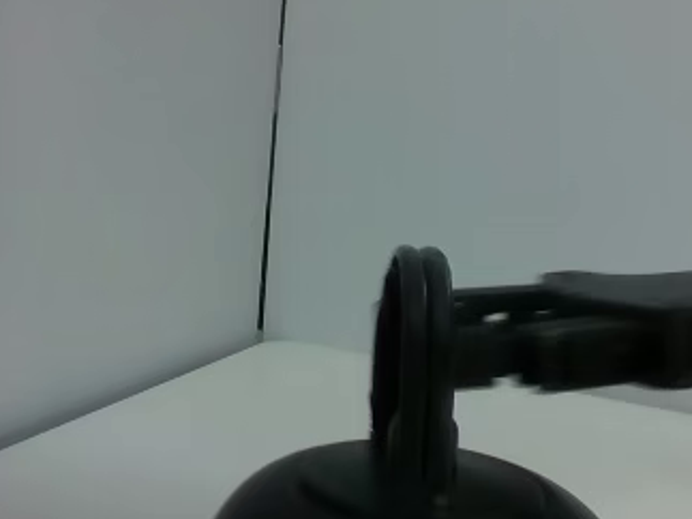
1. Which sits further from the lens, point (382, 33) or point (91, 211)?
Point (382, 33).
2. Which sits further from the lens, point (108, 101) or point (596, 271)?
Point (596, 271).
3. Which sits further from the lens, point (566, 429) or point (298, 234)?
Point (298, 234).
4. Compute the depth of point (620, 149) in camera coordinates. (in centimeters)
Around 82.5 cm.
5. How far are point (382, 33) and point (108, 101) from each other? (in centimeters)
Around 23.1 cm.
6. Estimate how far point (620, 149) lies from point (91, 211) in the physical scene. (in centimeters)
Around 32.8 cm.
